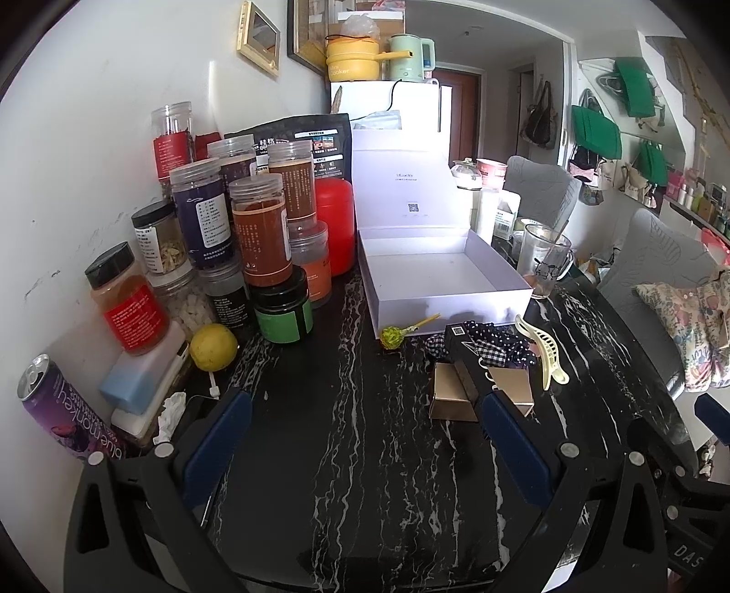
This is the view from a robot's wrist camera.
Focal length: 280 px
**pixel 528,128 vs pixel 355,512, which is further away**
pixel 528,128

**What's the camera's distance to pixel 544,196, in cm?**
roughly 73.2 centimetres

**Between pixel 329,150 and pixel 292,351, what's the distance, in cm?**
roughly 37.5 centimetres

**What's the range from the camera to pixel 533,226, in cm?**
roughly 40.2 centimetres

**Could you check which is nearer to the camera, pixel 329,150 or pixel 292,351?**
pixel 292,351

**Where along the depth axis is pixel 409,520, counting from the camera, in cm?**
roughly 17.6 centimetres

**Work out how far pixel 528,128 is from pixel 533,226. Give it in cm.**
roughly 219.2 centimetres

